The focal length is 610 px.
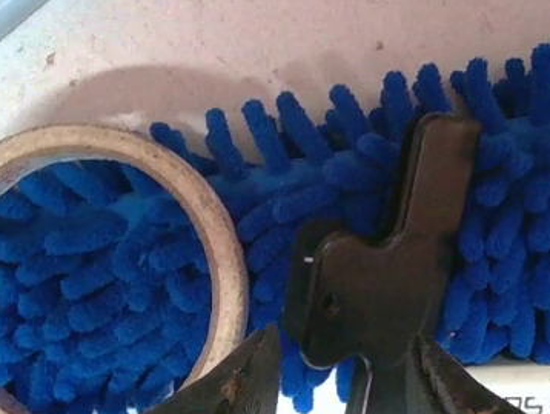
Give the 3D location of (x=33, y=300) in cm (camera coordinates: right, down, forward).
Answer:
(-6.5, 2.6, 17.2)

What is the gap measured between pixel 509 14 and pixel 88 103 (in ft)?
0.45

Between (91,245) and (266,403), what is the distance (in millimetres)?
79

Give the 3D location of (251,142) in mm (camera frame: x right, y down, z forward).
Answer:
(-7, -20, 202)

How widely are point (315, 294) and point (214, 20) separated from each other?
0.10 meters

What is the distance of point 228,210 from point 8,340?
0.227 ft

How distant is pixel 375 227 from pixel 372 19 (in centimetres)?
7.1

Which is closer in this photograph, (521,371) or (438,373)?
(438,373)

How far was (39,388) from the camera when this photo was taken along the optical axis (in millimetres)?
178

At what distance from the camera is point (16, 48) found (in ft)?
0.68

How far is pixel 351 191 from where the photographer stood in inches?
6.63

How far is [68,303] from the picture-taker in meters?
0.17

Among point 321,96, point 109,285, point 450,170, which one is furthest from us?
point 321,96

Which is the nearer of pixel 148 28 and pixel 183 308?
pixel 183 308

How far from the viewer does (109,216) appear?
0.596 feet

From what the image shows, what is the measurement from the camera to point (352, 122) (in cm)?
17.5

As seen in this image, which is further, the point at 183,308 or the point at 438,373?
the point at 183,308

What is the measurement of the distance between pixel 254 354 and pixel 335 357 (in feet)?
0.14

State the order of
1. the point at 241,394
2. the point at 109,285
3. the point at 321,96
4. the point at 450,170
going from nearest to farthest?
the point at 241,394 → the point at 450,170 → the point at 109,285 → the point at 321,96

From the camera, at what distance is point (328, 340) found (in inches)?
6.08

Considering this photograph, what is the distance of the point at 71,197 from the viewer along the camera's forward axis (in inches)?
7.36

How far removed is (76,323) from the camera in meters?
0.17

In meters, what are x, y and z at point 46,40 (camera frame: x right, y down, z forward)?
(-0.070, -0.051, 0.205)
